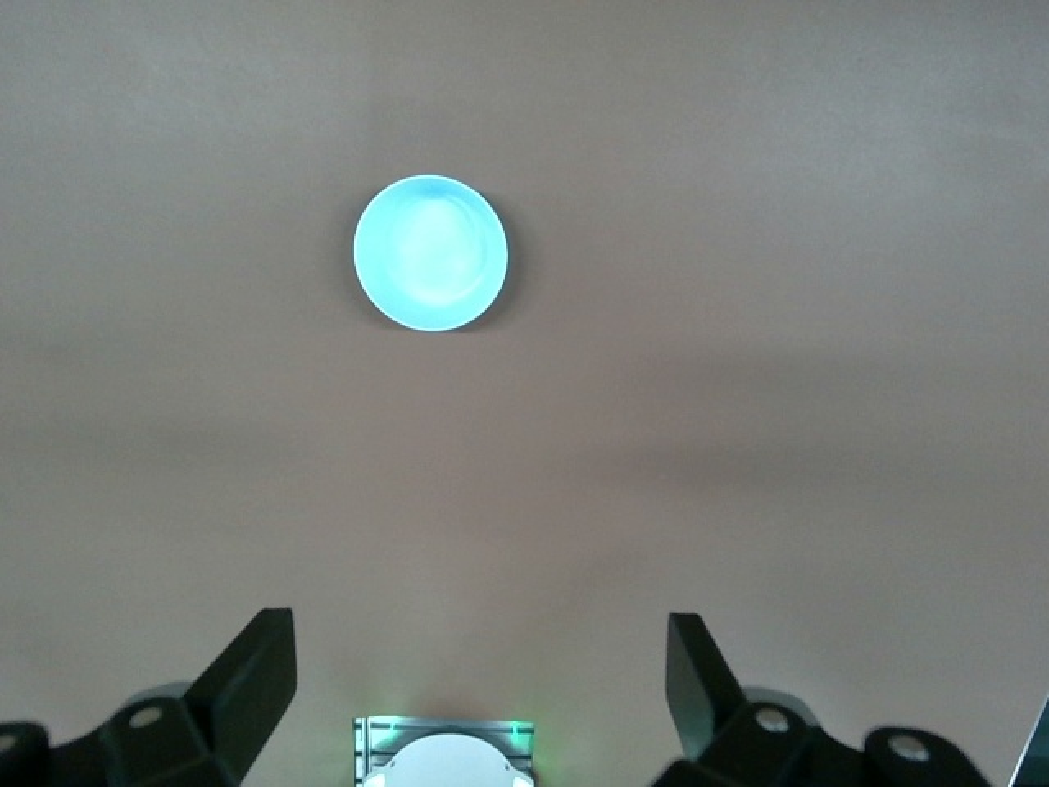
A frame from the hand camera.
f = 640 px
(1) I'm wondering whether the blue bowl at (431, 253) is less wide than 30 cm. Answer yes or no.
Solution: Yes.
